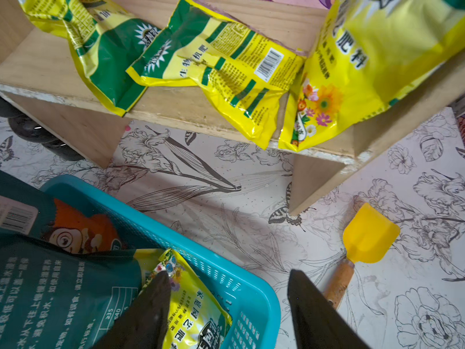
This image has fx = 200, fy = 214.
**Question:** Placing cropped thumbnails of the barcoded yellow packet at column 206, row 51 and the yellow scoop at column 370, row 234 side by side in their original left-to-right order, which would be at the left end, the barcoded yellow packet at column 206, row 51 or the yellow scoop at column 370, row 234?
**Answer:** the barcoded yellow packet

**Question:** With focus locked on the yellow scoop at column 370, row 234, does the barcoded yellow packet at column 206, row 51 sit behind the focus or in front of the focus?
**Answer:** in front of the focus

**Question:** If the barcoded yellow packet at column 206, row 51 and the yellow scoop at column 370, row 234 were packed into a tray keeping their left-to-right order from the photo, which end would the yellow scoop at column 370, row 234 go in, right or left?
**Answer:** right

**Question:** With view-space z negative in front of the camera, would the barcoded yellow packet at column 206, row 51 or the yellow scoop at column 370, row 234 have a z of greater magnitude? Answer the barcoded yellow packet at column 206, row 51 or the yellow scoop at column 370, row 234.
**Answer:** the yellow scoop

